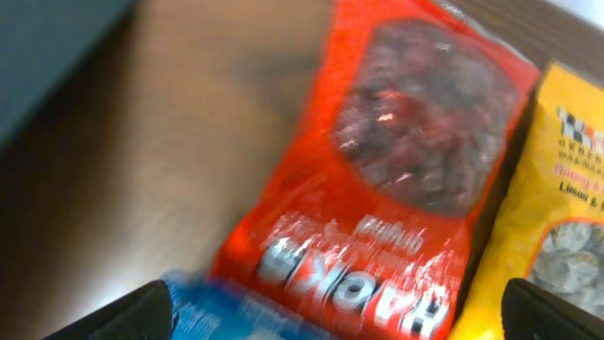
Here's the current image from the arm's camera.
What's the left/right, up/down, in/out move that gets the jaws onto the blue packet located at (237, 335)?
Answer:
Left 1.3 inches, then down 1.0 inches, then forward 0.5 inches
my fingertips and the yellow packet located at (579, 241): how far apart?
Answer:
5.1 inches
